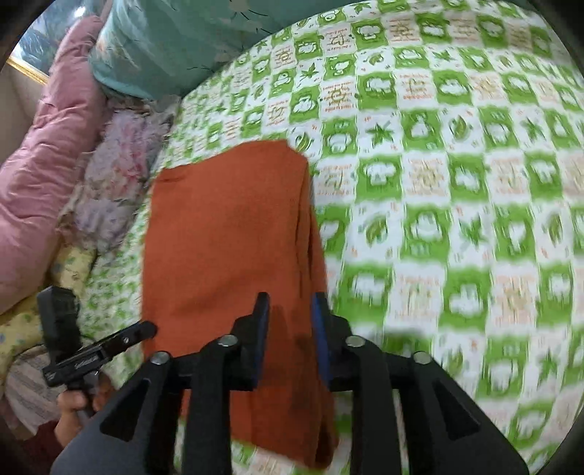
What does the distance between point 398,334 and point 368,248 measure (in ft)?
0.222

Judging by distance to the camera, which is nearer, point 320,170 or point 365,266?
point 365,266

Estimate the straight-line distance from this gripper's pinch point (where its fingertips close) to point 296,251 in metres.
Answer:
0.039

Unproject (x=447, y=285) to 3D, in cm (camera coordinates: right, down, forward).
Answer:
(11.1, 3.1, 12.8)

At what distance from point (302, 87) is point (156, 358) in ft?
0.898

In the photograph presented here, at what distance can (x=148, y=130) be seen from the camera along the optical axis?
0.397m

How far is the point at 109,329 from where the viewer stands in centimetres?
37.0

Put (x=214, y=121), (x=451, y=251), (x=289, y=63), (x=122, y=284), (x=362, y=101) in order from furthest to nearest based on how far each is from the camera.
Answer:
(x=122, y=284) → (x=214, y=121) → (x=289, y=63) → (x=362, y=101) → (x=451, y=251)

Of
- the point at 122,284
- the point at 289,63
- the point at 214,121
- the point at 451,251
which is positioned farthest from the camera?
the point at 122,284

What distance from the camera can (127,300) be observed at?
353 millimetres

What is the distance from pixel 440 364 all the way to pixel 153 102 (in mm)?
677

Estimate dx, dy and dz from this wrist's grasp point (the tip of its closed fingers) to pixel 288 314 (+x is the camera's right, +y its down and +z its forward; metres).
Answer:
(-0.002, 0.008, 0.004)

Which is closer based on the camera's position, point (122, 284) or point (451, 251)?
point (451, 251)

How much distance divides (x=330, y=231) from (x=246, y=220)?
0.221 feet

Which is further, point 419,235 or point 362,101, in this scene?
point 362,101

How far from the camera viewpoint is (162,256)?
0.208 metres

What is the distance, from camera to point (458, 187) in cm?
13.7

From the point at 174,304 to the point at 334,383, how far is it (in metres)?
0.175

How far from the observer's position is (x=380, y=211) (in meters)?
0.164

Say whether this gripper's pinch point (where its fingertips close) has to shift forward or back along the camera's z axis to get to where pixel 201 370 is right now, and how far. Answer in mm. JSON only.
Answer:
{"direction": "back", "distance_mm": 70}

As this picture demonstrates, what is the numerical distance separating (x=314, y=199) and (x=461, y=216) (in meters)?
0.127

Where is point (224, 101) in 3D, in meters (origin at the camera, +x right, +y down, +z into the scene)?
(-0.105, -0.225, 0.298)

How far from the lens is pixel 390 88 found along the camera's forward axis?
163 mm

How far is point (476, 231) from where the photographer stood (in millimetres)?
124

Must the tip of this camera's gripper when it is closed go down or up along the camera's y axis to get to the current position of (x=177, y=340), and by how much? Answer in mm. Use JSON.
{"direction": "down", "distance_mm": 55}

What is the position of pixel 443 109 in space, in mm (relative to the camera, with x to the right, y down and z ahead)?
(139, -119, 141)

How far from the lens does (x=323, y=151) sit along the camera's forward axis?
0.208 meters
